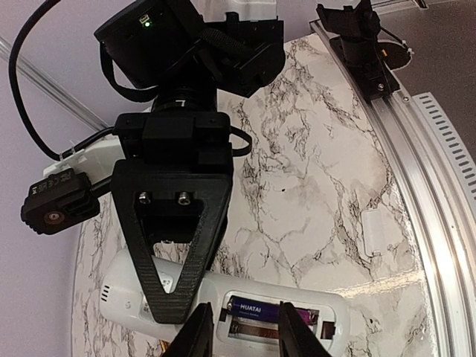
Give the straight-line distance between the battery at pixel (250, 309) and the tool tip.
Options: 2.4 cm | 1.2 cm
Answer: 2.4 cm
